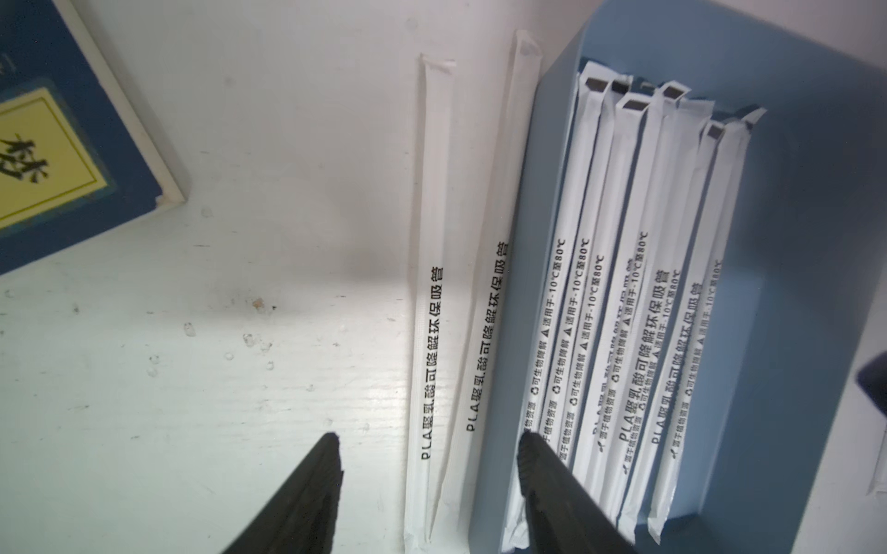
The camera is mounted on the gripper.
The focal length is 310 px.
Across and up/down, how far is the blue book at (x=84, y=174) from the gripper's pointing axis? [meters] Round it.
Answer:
The gripper should go 0.12 m left and 0.07 m up.
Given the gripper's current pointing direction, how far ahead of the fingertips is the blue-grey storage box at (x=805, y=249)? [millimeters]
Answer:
106 mm in the pointing direction.
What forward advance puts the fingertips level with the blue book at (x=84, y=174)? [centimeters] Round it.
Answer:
4 cm or so.
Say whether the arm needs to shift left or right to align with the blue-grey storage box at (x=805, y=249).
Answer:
I'm going with right.
